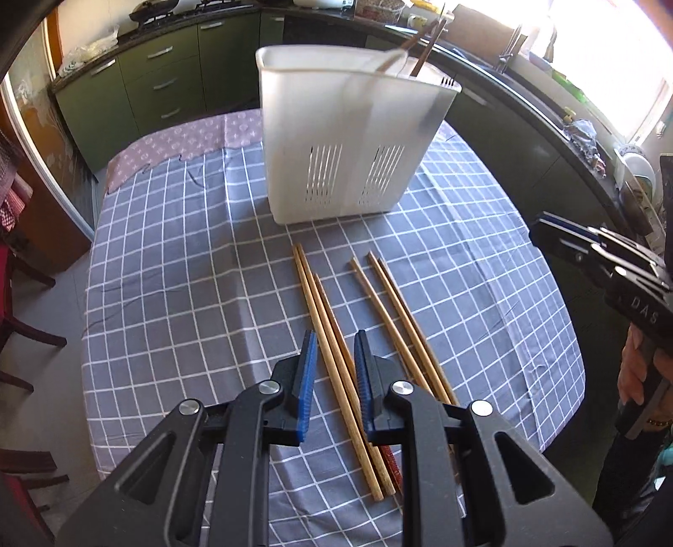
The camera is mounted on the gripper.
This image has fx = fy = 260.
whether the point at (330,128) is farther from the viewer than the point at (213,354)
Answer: No
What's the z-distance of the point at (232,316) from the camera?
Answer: 20 cm
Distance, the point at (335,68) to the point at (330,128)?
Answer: 5 cm
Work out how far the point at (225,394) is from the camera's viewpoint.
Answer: 18 cm
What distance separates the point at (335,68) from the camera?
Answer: 11 cm
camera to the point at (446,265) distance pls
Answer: 26 cm
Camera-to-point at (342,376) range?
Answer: 19 cm
